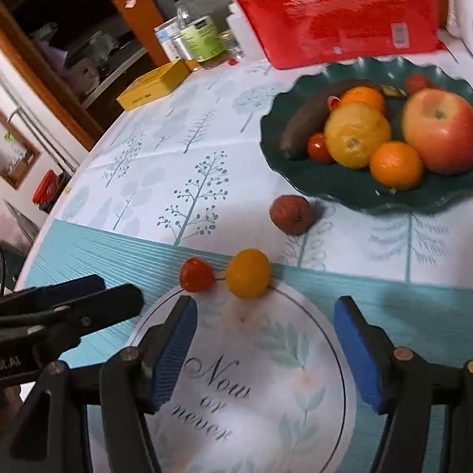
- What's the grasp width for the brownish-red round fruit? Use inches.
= 1.4
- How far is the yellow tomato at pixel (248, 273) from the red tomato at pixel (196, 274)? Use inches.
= 1.9
